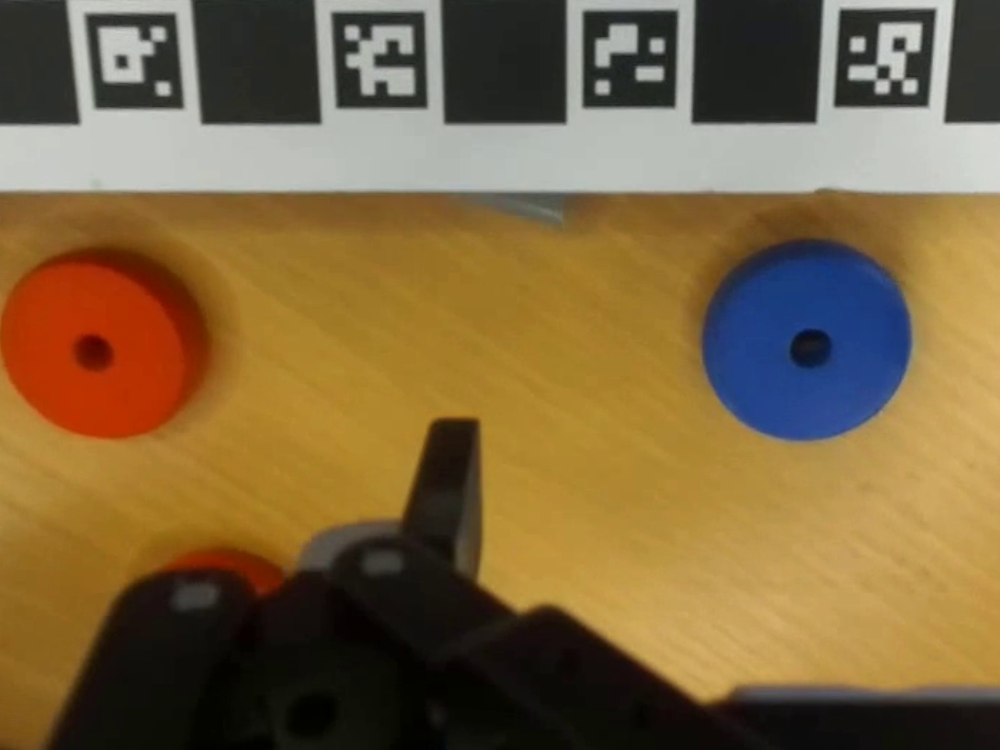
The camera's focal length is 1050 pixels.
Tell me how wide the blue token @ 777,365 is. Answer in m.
0.038 m
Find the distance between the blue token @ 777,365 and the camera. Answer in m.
0.193 m
